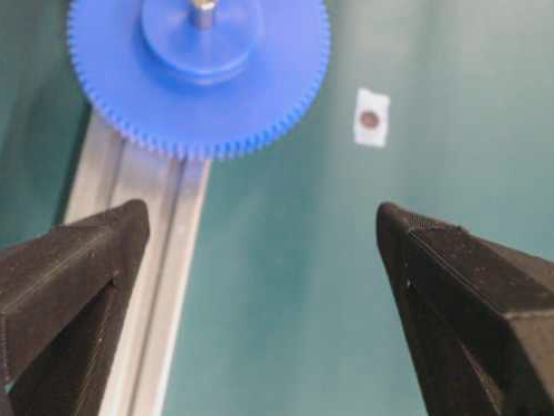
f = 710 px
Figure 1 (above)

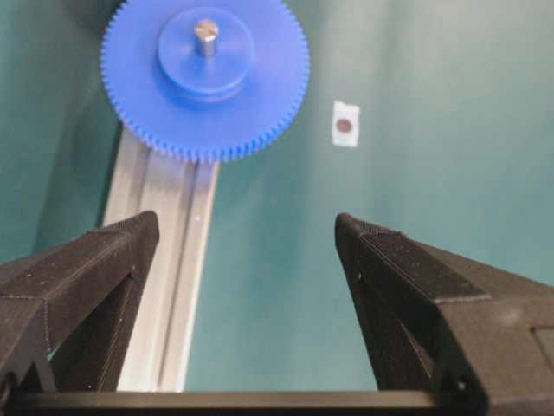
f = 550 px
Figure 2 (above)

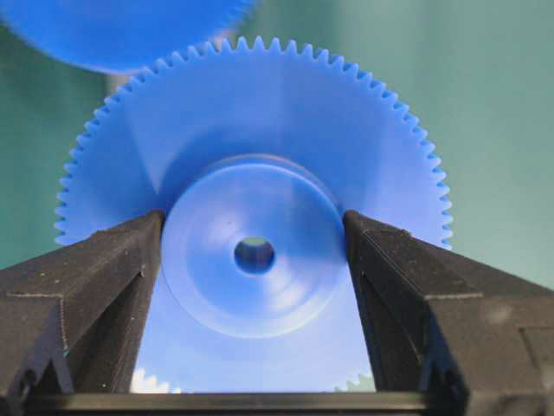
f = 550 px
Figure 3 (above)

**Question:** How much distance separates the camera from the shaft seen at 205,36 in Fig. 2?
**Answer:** Approximately 11.6 in.

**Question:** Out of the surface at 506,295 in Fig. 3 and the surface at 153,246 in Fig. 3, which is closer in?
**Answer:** The surface at 506,295 in Fig. 3.

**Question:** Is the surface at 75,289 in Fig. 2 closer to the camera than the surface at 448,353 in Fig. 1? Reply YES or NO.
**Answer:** YES.

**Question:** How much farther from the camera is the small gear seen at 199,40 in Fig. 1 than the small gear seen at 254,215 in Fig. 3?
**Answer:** 6.4 in.

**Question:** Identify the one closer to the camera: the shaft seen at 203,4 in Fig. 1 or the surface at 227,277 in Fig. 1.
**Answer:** The shaft seen at 203,4 in Fig. 1.

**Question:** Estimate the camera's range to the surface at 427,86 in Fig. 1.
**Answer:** Approximately 15.5 in.

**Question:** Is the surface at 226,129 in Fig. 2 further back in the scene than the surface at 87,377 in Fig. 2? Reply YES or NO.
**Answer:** YES.

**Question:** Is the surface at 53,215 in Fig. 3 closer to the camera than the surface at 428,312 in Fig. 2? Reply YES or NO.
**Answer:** NO.

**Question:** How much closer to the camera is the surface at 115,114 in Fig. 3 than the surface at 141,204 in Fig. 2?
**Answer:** 7.0 in.

